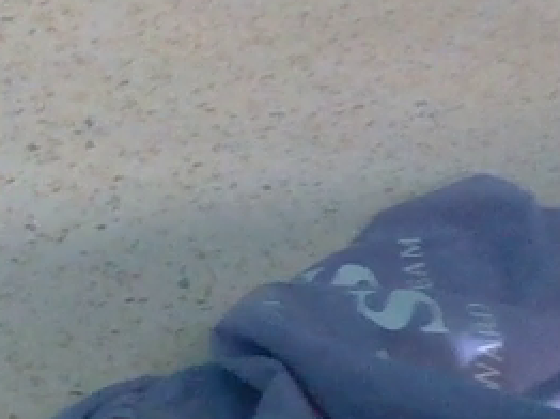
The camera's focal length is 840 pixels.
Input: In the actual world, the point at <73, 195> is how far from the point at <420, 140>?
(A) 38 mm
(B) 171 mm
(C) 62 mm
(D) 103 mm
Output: B
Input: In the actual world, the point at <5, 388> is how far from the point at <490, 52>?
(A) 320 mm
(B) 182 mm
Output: A
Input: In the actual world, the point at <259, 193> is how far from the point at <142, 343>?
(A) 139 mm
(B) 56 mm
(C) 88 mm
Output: C
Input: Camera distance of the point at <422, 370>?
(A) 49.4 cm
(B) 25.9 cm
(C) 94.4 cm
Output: B
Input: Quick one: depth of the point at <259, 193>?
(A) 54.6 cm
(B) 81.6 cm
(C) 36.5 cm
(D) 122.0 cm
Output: C
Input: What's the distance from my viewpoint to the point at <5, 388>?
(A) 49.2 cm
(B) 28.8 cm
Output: B
